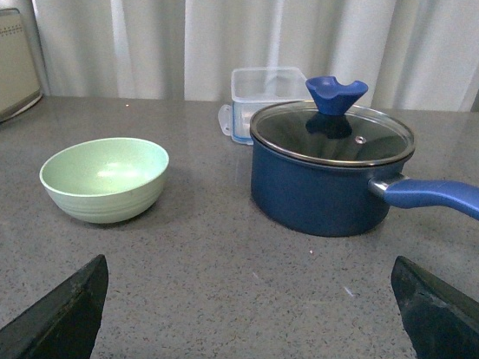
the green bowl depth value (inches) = 17
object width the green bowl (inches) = 4
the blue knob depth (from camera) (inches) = 13
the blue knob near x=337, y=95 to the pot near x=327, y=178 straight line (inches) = 3
